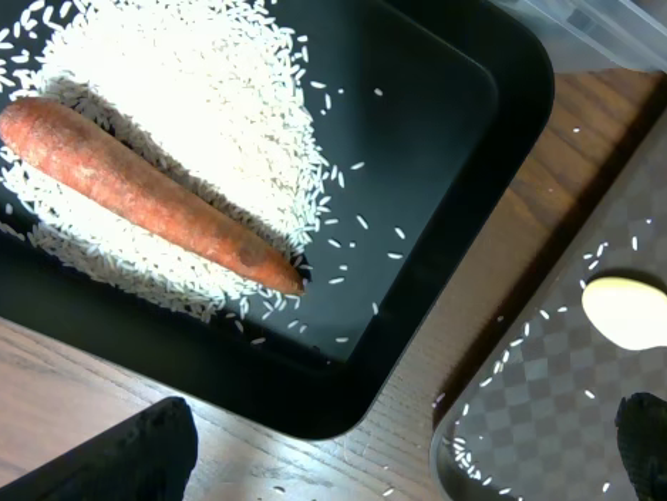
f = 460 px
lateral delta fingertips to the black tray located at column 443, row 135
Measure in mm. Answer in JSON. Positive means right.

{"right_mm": 18}

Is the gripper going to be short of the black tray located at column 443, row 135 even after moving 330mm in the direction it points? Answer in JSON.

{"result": false}

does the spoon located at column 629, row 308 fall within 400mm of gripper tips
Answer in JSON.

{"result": true}

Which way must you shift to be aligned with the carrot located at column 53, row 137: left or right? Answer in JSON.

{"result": "left"}

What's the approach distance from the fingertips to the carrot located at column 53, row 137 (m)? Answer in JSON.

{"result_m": 0.099}

